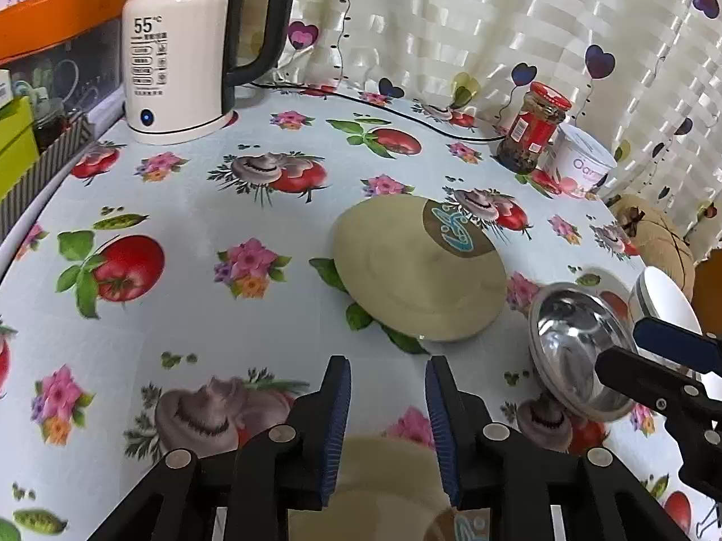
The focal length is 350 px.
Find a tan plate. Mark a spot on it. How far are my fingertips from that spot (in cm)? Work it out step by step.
Where the fingertips would meet: pixel (384, 369), depth ≈ 13.1 cm
Tan plate: pixel (416, 265), depth ≈ 28.6 cm
Ahead = object depth − fingertip depth = 28.6 − 13.1 = 15.5 cm
Right of the fingertips ≈ 2.7 cm
Down from the fingertips ≈ -4.6 cm
Distance = √(ahead² + right² + down²) = √(15.5² + 2.7² + (-4.6)²) = 16.4 cm
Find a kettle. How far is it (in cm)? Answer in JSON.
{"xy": [181, 16], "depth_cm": 21.5}
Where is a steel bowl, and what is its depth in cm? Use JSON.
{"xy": [570, 324], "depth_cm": 28.0}
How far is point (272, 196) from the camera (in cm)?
30.1
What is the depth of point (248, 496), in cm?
5.5
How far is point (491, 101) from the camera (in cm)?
51.0
